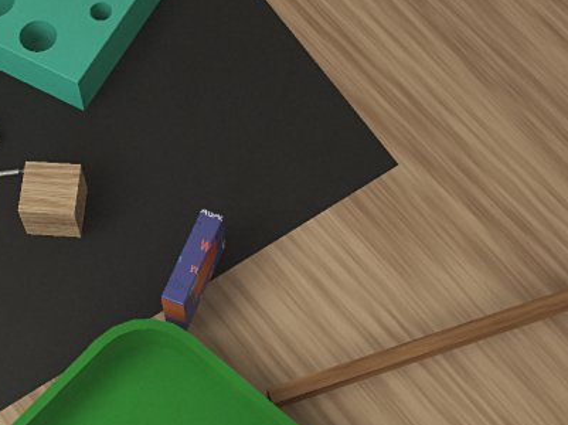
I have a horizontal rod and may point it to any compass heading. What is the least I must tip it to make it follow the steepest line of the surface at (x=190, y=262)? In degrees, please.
0
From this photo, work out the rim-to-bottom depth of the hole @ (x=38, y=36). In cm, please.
2.3
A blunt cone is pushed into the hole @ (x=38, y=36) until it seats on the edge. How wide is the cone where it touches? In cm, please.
2.5
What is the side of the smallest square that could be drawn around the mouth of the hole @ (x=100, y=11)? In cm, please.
1.5
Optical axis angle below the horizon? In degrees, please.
65
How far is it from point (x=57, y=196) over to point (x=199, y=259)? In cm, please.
10.1
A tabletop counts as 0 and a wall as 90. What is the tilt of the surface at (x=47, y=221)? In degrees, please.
90
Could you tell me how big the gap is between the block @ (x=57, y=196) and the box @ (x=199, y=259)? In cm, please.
7.3
